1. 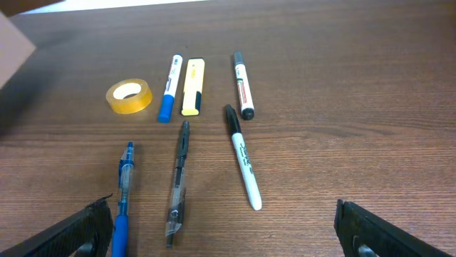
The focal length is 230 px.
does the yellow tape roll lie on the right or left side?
Left.
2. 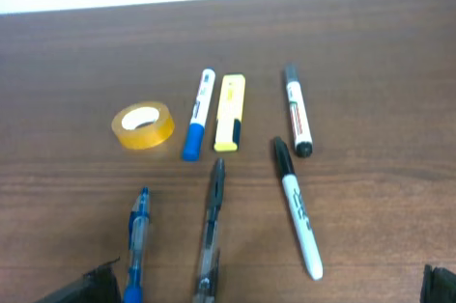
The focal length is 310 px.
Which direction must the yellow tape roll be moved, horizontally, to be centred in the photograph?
Right.
